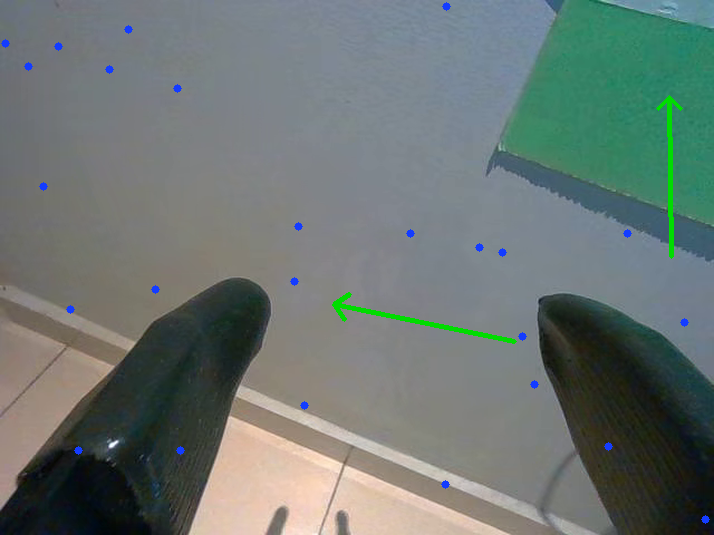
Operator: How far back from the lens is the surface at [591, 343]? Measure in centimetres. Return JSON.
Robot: {"answer_cm": 7.9}
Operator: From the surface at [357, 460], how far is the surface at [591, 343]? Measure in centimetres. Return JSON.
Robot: {"answer_cm": 78.9}
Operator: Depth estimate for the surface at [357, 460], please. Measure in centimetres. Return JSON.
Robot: {"answer_cm": 79.4}
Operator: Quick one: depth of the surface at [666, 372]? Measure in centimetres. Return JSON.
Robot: {"answer_cm": 6.6}
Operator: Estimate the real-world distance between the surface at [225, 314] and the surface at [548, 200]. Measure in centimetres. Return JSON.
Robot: {"answer_cm": 27.1}
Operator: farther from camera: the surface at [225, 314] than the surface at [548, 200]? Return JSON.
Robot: {"answer": false}
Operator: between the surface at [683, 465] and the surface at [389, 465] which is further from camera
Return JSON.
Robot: {"answer": "surface at [389, 465]"}
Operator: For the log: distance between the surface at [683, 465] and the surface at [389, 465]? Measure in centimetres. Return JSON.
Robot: {"answer_cm": 76.7}
